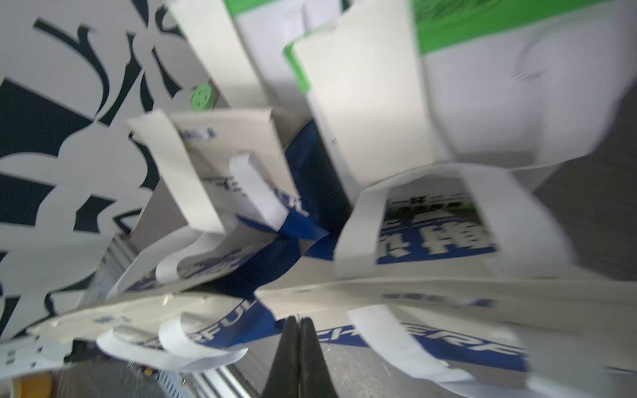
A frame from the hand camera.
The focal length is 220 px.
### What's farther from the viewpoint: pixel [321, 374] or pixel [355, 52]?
pixel [355, 52]

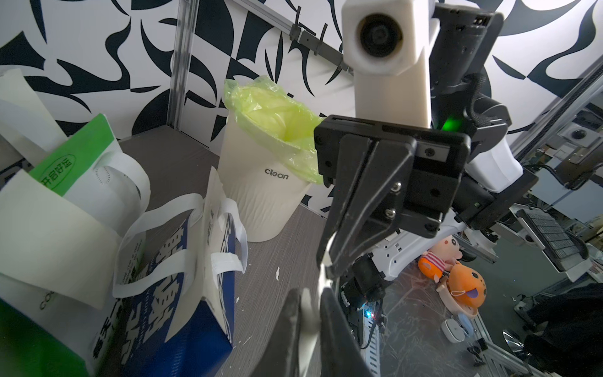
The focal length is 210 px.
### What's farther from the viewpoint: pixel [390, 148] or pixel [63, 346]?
pixel [63, 346]

